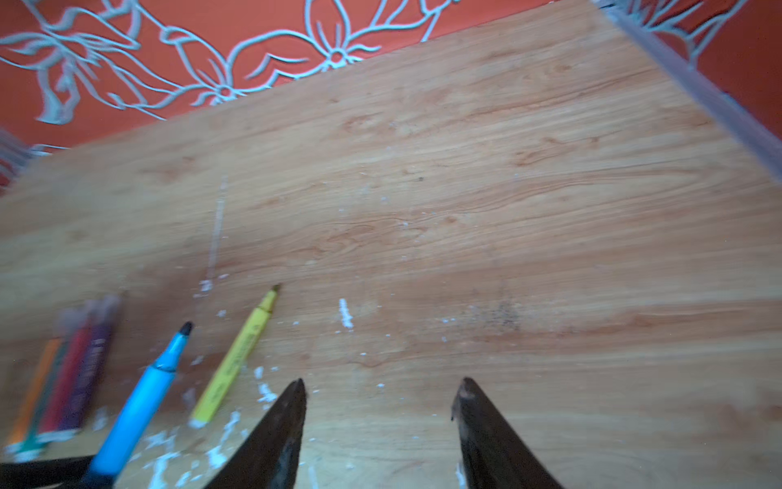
Q1. Would a gripper entering from the right border of the photo reach the blue pen at (142, 404) sooner than one entering from the left border?
A1. No

Q2. Would shifting the gripper to the left, as the camera sees it, shrink its sideways misalignment with the blue pen at (142, 404)?
A2. Yes

